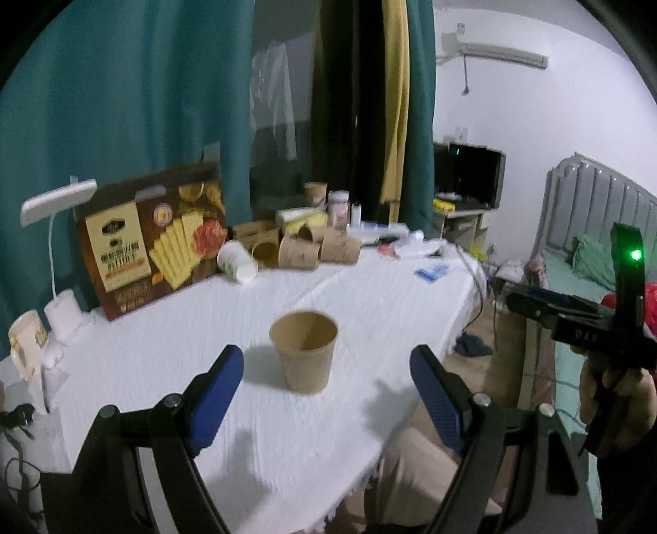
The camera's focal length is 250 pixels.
> Is a dark monitor visible?
yes
> In this picture, how far from the camera is the spot at x=316, y=135?
The camera's distance to the spot at x=316, y=135 comes out to 1.284 meters.
> how far away is the white tablecloth seen at x=173, y=353 from the camera in this shot
The distance from the camera to the white tablecloth seen at x=173, y=353 is 0.333 meters.
> What's the as-the-crow-flies distance from the spot at x=463, y=424 to the spot at x=149, y=187?
A straight line from the spot at x=463, y=424 to the spot at x=149, y=187 would be 0.544 meters long.
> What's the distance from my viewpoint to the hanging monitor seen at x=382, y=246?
No hanging monitor in view, so I can't say.
> Do you see a cracker box anywhere?
yes
